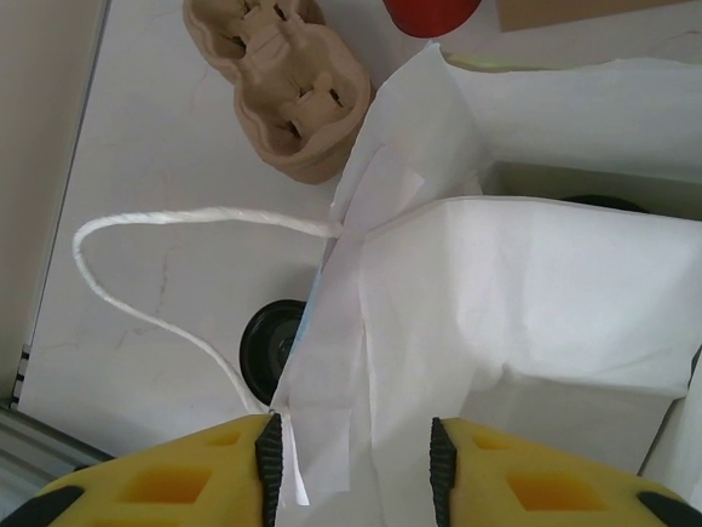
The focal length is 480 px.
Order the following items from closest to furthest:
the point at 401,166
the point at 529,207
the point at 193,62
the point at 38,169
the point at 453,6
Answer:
1. the point at 401,166
2. the point at 529,207
3. the point at 453,6
4. the point at 193,62
5. the point at 38,169

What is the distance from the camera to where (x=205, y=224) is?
51.2cm

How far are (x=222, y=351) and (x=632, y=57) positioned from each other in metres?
0.442

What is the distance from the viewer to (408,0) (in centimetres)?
38.9

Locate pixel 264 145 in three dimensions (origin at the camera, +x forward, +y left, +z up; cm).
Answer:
(38.0, 6.9, 9.3)

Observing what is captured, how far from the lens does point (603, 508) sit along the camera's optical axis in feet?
0.199

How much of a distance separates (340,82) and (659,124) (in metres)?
0.267

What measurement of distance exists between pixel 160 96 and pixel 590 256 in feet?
1.723

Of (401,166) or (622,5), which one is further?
(622,5)

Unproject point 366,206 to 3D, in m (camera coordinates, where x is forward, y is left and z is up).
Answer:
(0.168, -0.005, 0.020)

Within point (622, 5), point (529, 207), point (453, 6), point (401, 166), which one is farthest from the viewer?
point (453, 6)

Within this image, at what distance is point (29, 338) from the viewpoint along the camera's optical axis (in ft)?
2.146

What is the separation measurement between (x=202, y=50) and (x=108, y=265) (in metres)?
0.290

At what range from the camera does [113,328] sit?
547mm

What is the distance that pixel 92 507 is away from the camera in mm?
60

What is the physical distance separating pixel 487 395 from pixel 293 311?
187mm

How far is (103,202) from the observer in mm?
581

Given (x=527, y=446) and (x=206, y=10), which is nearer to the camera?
(x=527, y=446)

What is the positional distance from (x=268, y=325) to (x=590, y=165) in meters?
0.279

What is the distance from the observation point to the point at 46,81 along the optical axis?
0.652 meters

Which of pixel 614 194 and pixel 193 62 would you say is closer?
pixel 614 194

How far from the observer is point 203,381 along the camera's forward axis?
0.486 m

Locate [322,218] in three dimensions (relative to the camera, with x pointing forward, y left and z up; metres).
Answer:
(0.453, 0.027, 0.042)
